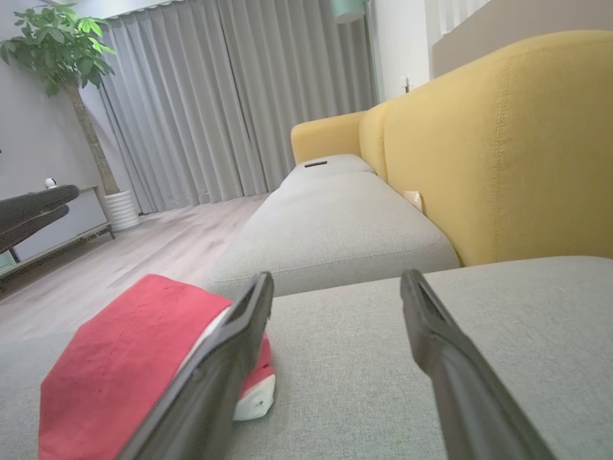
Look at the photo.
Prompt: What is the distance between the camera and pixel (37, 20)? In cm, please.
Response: I'd say 270.9 cm.

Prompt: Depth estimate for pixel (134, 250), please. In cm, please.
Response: I'd say 241.6 cm.

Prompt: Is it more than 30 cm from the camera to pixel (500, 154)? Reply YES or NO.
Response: YES

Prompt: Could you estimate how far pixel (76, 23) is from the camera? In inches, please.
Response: Its depth is about 115.1 in.

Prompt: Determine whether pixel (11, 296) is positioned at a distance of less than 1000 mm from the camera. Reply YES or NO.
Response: NO

